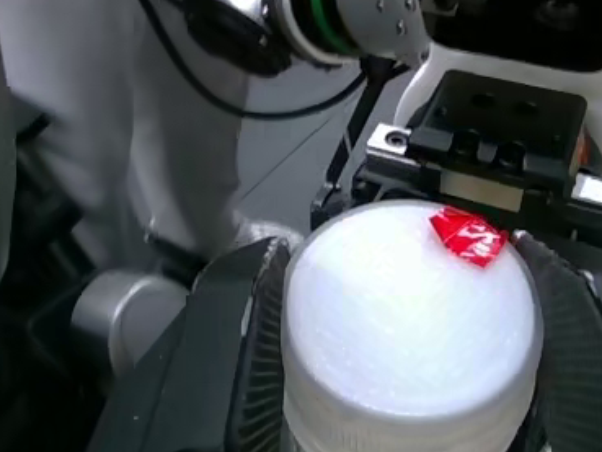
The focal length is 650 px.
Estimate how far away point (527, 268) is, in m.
0.097
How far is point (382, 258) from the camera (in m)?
0.100
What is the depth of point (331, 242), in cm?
10.4
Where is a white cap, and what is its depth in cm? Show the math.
Location: (413, 343)
Edge pixels: (284, 350), (540, 350)
Span in the image = 540 - 284 = 256 px
Physical span ~ 3.5 cm
Depth = focal length * physical span / span in the image = 650 * 3.5 / 256 = 8.9 cm
